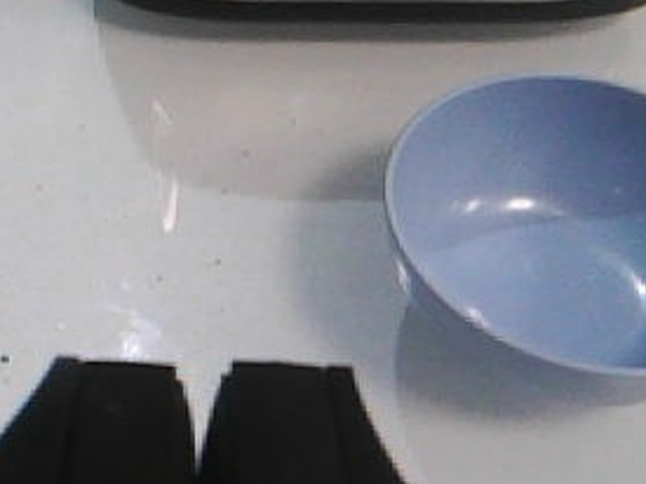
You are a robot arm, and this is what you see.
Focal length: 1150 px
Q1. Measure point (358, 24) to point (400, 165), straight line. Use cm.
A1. 14.5 cm

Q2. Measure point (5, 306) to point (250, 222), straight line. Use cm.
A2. 10.0 cm

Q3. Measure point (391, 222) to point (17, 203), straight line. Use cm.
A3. 15.6 cm

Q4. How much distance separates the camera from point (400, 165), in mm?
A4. 408 mm

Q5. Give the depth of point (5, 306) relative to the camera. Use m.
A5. 0.414 m

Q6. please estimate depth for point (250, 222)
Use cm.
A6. 45.2 cm

